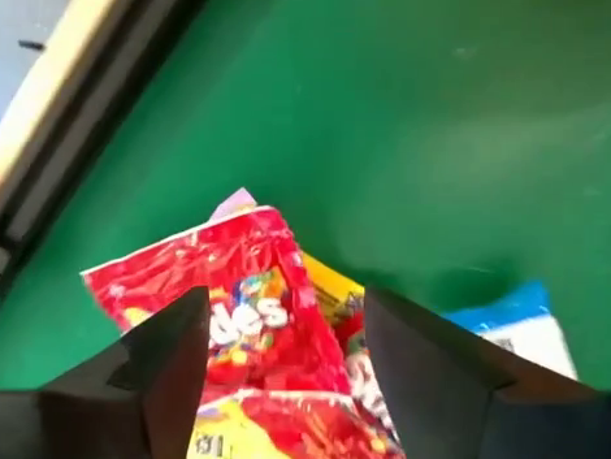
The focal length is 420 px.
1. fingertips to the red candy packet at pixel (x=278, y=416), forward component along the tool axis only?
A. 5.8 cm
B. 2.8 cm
B
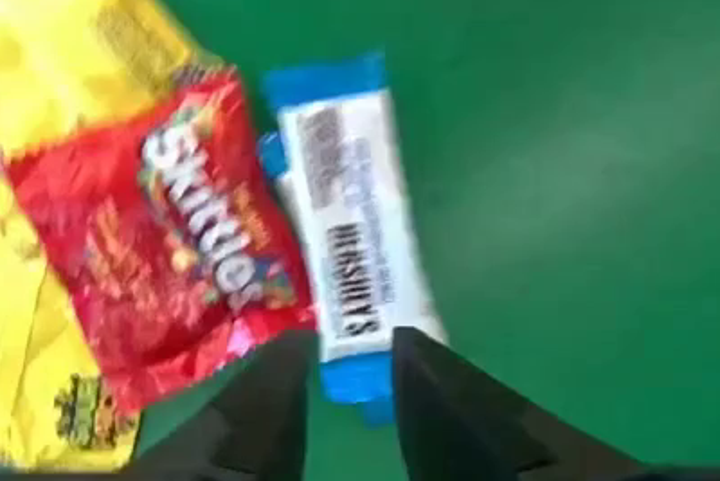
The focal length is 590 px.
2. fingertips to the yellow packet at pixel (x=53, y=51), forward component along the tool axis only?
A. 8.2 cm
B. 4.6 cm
A
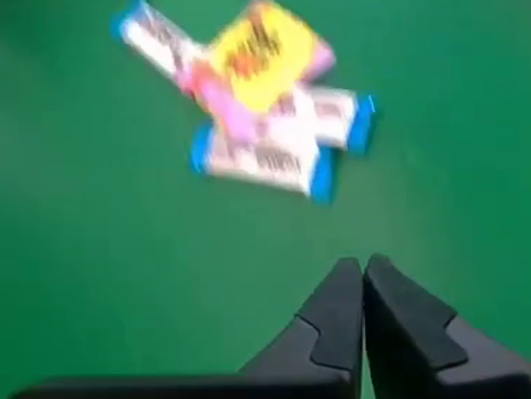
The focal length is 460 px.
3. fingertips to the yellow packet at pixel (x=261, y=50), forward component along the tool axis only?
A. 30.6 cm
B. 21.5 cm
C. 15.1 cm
B
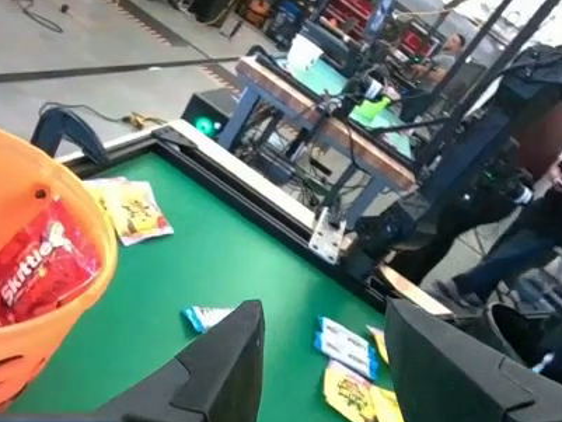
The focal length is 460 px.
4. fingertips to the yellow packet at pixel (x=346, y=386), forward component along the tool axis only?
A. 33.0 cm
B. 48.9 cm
A
